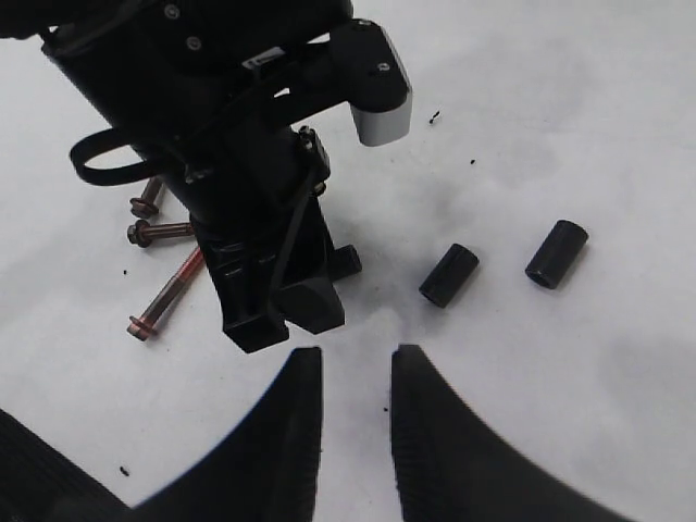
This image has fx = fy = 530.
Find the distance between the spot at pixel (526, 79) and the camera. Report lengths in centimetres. The camera is 34.3cm from the spot at pixel (526, 79).
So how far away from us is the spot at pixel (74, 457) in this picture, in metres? The camera is 0.336m from the spot at pixel (74, 457).
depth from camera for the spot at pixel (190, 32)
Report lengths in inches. The camera is 6.9in from the spot at pixel (190, 32).
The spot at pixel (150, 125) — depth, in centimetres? It's about 18.5cm away.
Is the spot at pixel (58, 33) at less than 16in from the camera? yes
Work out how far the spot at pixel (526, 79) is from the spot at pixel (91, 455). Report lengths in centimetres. That's roughly 36.1cm.
